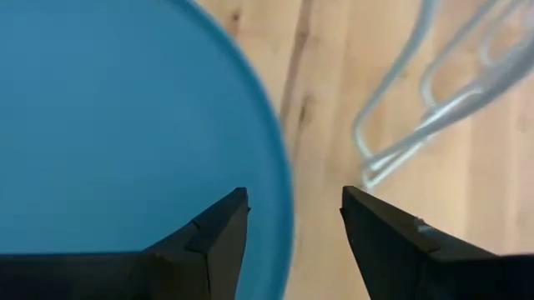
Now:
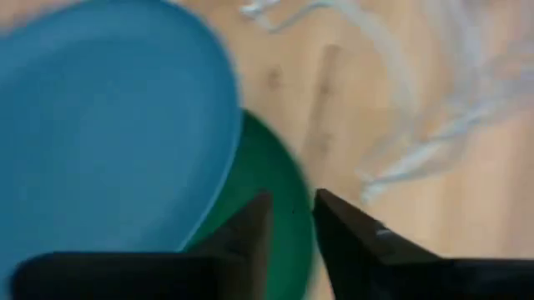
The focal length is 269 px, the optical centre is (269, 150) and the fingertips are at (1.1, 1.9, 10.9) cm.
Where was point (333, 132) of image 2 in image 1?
[315, 93]
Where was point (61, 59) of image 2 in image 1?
out of view
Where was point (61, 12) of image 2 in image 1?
out of view
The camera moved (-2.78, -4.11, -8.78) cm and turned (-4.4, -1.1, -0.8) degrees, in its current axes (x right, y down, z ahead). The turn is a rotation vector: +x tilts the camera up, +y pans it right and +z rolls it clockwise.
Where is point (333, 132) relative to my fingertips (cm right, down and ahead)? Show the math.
In image 1: (315, 93)
Lens distortion: small
With the camera's turn undone = (315, 93) rotated by (4.4, 1.1, 0.8) degrees = (322, 71)
Parallax in y = 71 − 132 = -61 px
Pixels from centre = 71 − 150 = -79 px
Depth = (focal length × move down − pixels from centre × move ahead) ÷ parallax = (269 × (-4.11) − (-79) × (-8.78)) ÷ (-61) = (-1105.59 − 693.62) ÷ (-61) = -1799.21 ÷ (-61) = 29.5 cm
Right of the camera = (x − centre x) × depth ÷ focal length = (333 − 269) × 29.5 ÷ 269 = 7.0 cm
Down from the camera = (y − centre y) × depth ÷ focal length = (132 − 150) × 29.5 ÷ 269 = -2.0 cm
Offset = (right, down, depth) − fingertips = (7.0, -2.0, 29.5) − (1.1, 1.9, 10.9) = (5.9, -3.9, 18.6) cm
Would the fingertips close on that exact spot? no
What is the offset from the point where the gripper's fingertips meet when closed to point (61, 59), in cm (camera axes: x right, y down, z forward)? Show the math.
In image 1: out of view, so can't triangulate
Estimated depth ≈ 21.7 cm
Right of the camera ≈ -17.0 cm
Down from the camera ≈ -7.5 cm
Offset = (right, down, depth) − fingertips = (-17.0, -7.5, 21.7) − (1.1, 1.9, 10.9) = (-18.1, -9.4, 10.8) cm
Would the fingertips close on that exact spot? no
